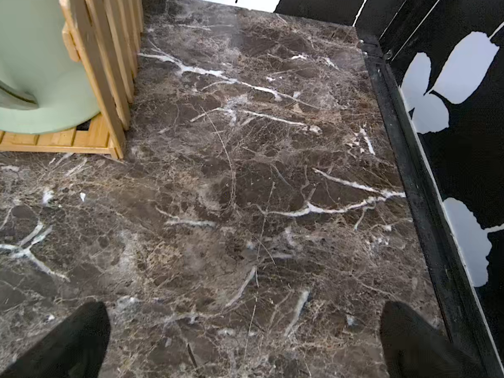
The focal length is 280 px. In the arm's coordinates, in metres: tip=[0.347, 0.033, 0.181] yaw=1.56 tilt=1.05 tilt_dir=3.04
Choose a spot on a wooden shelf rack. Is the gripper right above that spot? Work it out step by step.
Wooden shelf rack: pixel (98, 24)
Going straight down, the gripper lands at: (211, 335)
Gap right in the picture ≈ -0.104 m
Gap up in the picture ≈ 0.180 m
Picture right, in the arm's axes = (cos(yaw), sin(yaw)) = (cos(1.56), sin(1.56)) = (0.011, 1.000)
Picture up, in the arm's axes = (-sin(yaw), cos(yaw)) = (-1.000, 0.011)
Move = gap right · picture right + gap up · picture up = -0.104 · (0.011, 1.000) + 0.180 · (-1.000, 0.011) = (-0.181, -0.102) m
Goal = tip + move = (0.347, 0.033) + (-0.181, -0.102) = (0.166, -0.069) m
Distance to move = √((-0.181)² + (-0.102)²) = 0.208 m
Lined up (within 0.02 m)? 0.208 ≥ 0.02, so no
